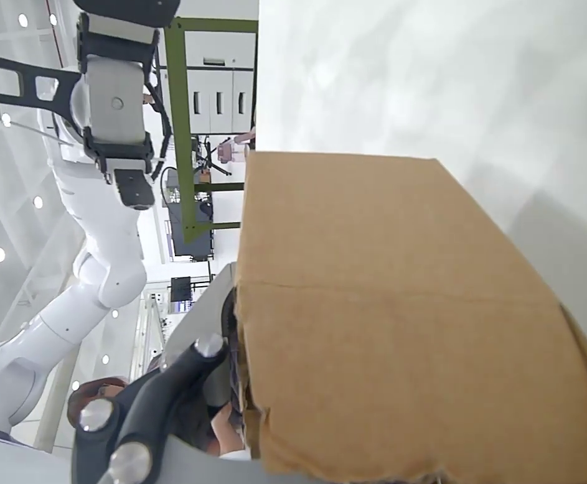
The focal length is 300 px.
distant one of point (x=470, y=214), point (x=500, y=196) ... point (x=500, y=196)
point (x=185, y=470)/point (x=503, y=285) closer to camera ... point (x=185, y=470)
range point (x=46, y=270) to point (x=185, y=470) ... 6.969 m
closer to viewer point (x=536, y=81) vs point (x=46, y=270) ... point (x=536, y=81)
